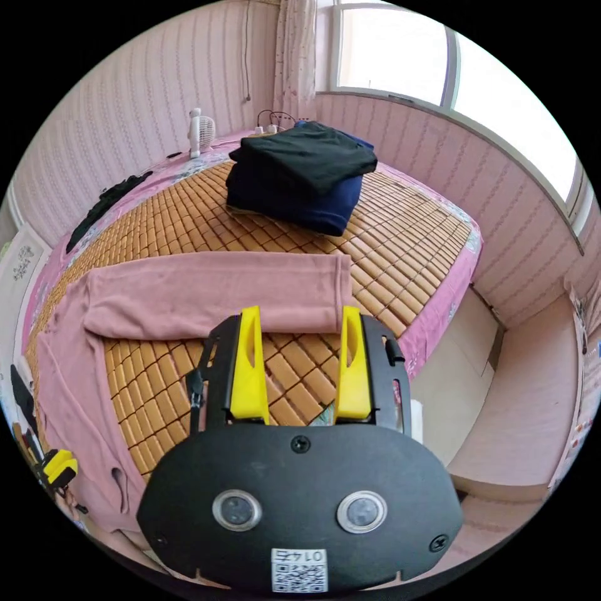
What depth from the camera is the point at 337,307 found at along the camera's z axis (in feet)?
0.673

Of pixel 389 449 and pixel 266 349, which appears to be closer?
pixel 389 449

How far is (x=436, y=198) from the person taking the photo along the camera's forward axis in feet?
1.411

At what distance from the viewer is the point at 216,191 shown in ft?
1.248

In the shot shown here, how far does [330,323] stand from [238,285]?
5.09 inches

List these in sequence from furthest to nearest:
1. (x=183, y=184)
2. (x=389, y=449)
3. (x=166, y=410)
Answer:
(x=183, y=184)
(x=166, y=410)
(x=389, y=449)

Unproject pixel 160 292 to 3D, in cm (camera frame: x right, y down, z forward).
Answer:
(-22.0, -2.2, 21.9)

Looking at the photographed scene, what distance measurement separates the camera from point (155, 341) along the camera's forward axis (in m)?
0.183

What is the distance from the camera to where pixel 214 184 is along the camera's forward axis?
40.6 centimetres

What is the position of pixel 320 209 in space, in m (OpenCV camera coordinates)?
(0.029, -0.149, 0.244)

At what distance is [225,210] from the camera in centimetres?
32.5

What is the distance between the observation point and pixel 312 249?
26.4 centimetres

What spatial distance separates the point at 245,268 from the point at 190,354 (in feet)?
0.439

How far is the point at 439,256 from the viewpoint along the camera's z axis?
0.274 m

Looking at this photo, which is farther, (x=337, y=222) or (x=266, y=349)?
(x=337, y=222)

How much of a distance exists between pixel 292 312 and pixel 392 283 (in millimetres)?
155

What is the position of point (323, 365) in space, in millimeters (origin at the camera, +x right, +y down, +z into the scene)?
(23, 63, 179)

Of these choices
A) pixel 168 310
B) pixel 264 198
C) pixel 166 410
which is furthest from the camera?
pixel 264 198

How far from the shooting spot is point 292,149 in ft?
0.718

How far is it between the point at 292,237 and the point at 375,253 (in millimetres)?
139

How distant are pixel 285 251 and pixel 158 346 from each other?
227 mm

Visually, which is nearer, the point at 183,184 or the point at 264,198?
the point at 264,198

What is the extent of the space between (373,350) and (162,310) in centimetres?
26.8
